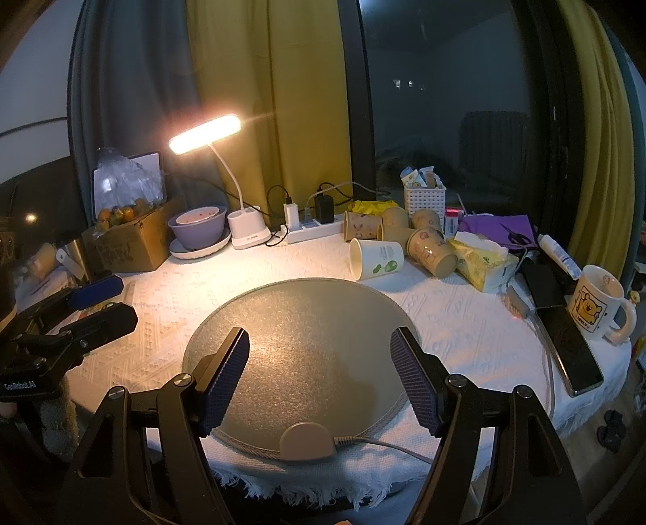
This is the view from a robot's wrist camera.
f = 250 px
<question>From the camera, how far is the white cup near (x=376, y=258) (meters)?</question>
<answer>0.410 m.</answer>
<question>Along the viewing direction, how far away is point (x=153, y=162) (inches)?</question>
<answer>22.4 in.</answer>
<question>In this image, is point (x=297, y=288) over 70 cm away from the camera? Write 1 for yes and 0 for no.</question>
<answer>0</answer>
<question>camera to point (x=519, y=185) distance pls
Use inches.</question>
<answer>31.0 in.</answer>
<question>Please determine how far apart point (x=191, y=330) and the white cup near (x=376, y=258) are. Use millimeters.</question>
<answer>324 mm.</answer>
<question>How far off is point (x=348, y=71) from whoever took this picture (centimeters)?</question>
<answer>51.3 cm.</answer>
